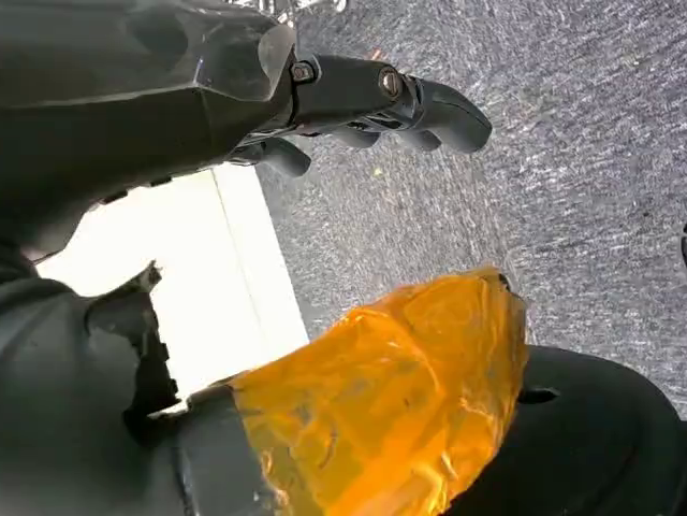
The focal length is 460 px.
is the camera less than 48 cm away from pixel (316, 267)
no
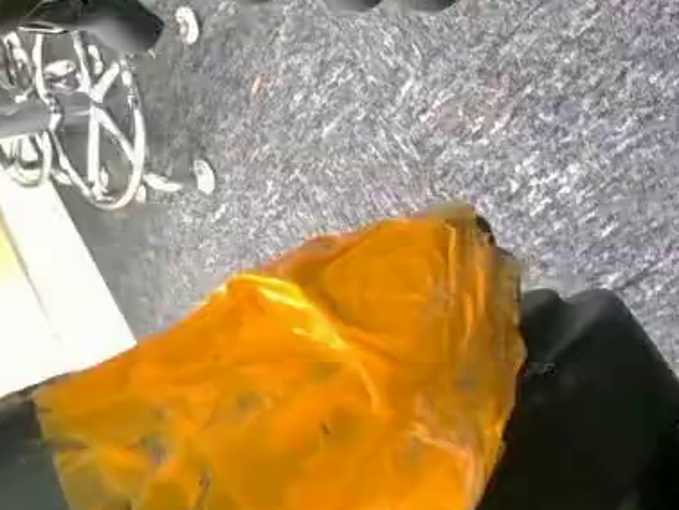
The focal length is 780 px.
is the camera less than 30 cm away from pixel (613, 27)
no
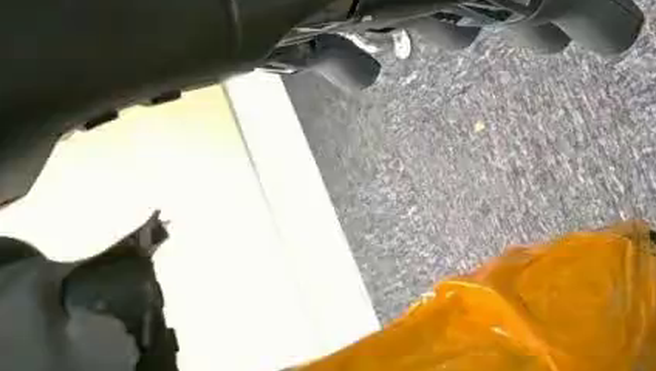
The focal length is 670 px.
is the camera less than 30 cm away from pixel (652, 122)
no
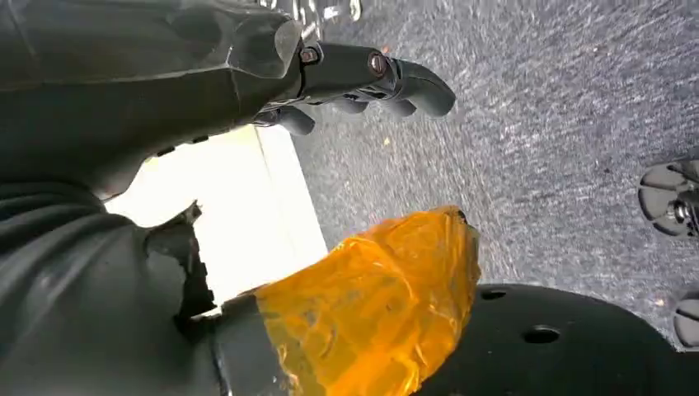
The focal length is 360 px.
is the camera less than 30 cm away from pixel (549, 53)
no
